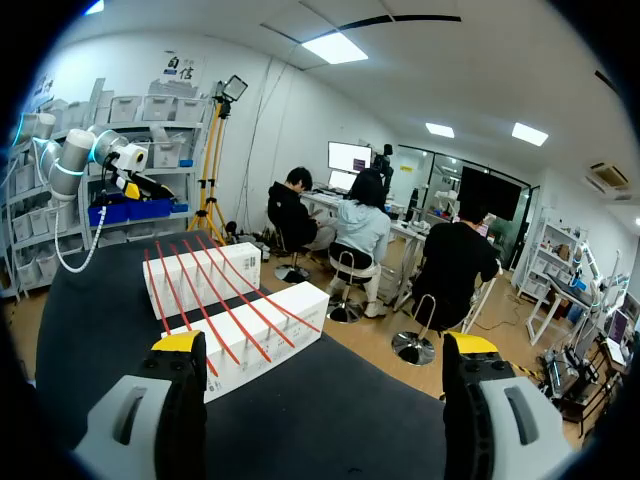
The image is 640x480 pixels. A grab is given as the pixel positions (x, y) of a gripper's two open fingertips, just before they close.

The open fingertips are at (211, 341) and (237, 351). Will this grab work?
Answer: No

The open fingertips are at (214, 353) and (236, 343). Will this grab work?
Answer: Yes

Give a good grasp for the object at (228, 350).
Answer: [[203, 349], [239, 336]]

